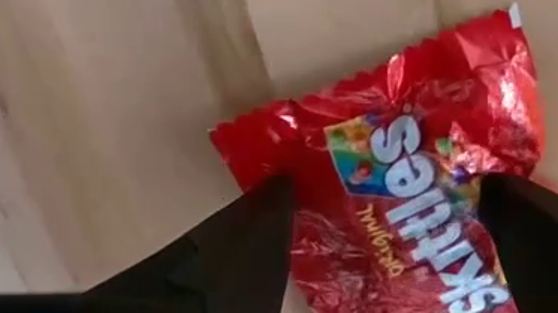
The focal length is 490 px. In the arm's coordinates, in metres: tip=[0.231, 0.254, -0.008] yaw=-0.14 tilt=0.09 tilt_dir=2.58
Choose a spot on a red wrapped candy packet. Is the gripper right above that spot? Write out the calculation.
Red wrapped candy packet: pixel (389, 199)
Spot straight below the gripper: (400, 191)
Error right in the image: about -0.003 m
Error up in the image: about 0.001 m
Image right, in the arm's axes = (cos(yaw), sin(yaw)) = (cos(-0.14), sin(-0.14)) = (0.990, -0.140)
Image up, in the arm's axes = (-sin(yaw), cos(yaw)) = (0.140, 0.990)
Move = error right * image right + error up * image up = -0.003 * (0.990, -0.140) + 0.001 * (0.140, 0.990) = (-0.003, 0.001) m
Target = tip + move = (0.231, 0.254) + (-0.003, 0.001) = (0.228, 0.255) m
Distance to move = sqrt((-0.003)^2 + 0.001^2) = 0.003 m
Lined up (within 0.02 m)? 0.003 < 0.02, so yes
